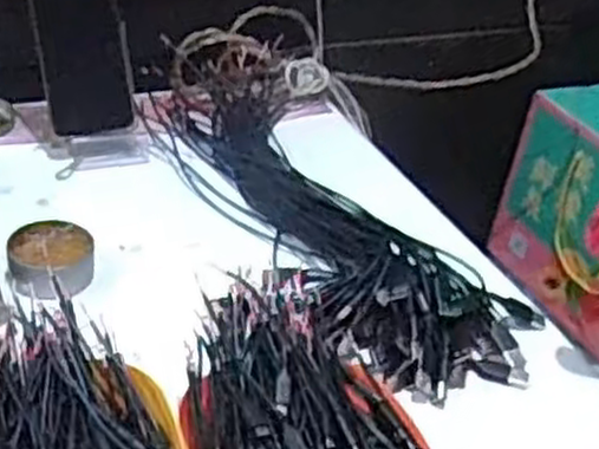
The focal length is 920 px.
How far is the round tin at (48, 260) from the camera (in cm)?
68.9
